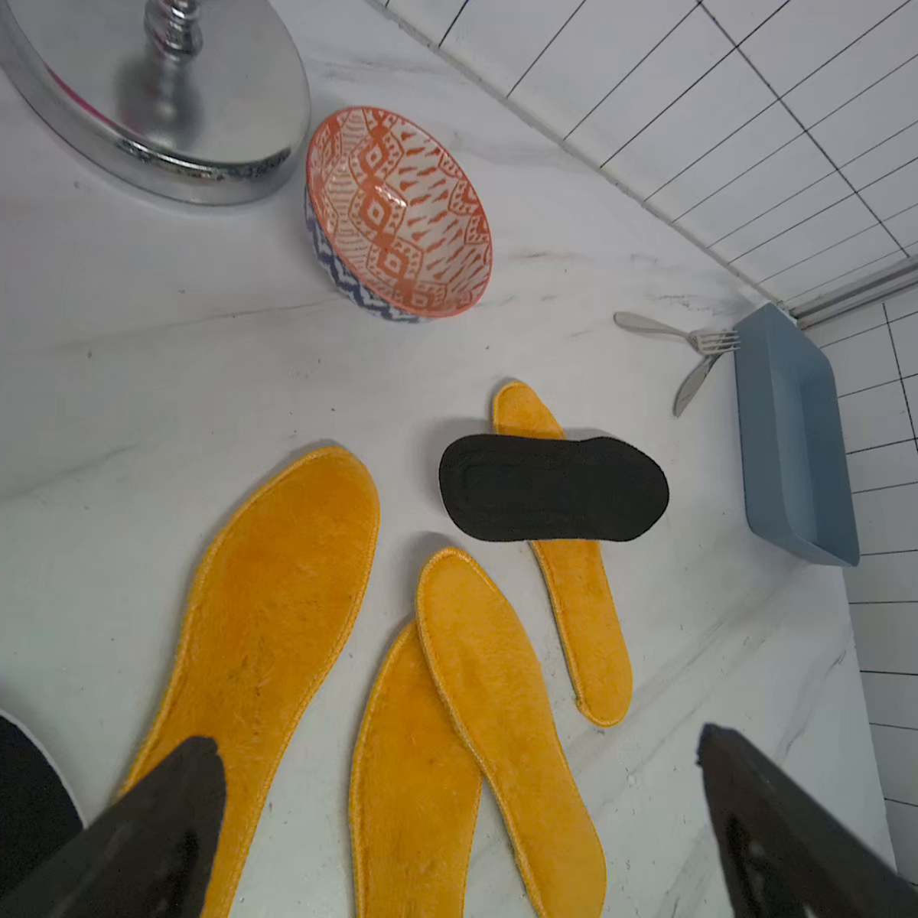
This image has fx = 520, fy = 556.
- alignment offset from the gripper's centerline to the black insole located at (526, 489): right by 56 millimeters, down by 88 millimeters
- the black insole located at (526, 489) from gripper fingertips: 266 millimeters
